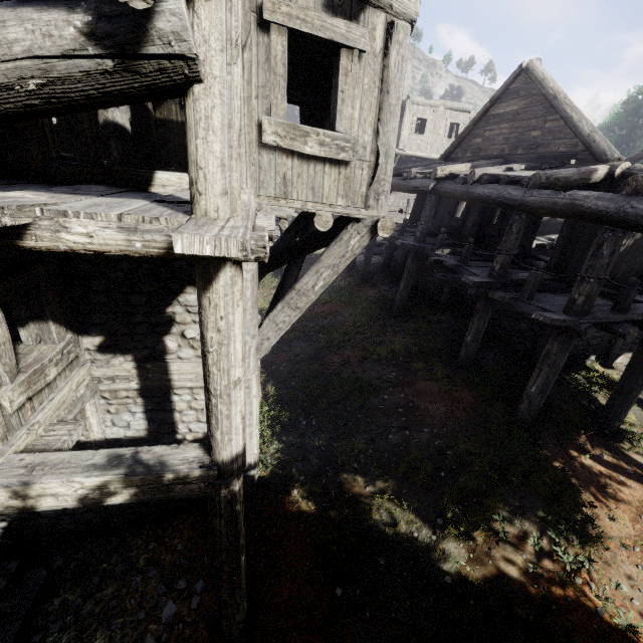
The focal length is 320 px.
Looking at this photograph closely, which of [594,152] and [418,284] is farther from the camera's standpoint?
[418,284]

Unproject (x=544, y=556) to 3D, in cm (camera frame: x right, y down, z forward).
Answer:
(377, 398, 545)

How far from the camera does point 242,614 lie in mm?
4871

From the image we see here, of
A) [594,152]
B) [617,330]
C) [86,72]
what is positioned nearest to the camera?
[86,72]

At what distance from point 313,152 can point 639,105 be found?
38156 millimetres

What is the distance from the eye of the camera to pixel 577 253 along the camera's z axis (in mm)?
8672

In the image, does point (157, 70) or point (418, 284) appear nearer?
point (157, 70)

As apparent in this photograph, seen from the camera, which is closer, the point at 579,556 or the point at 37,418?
the point at 37,418

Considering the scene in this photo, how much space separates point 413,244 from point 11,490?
11705 millimetres

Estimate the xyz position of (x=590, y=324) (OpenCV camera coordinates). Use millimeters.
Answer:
(5398, 50, 6457)

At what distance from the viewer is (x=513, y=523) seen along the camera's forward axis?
5.77 metres

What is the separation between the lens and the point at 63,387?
4504 mm

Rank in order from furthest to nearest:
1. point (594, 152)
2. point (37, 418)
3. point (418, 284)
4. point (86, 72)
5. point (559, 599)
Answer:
point (418, 284) → point (594, 152) → point (559, 599) → point (37, 418) → point (86, 72)

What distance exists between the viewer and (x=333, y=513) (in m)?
6.52

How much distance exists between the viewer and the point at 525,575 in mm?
5234

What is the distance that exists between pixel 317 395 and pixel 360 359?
2300 millimetres

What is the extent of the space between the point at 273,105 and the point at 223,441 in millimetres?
4293

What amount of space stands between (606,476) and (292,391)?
299 inches

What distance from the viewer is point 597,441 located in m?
7.72

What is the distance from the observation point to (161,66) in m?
2.10

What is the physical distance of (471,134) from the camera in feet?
44.4

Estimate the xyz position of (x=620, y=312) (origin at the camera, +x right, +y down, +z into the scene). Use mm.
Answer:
(6257, -179, 6730)

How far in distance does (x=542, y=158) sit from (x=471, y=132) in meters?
4.38
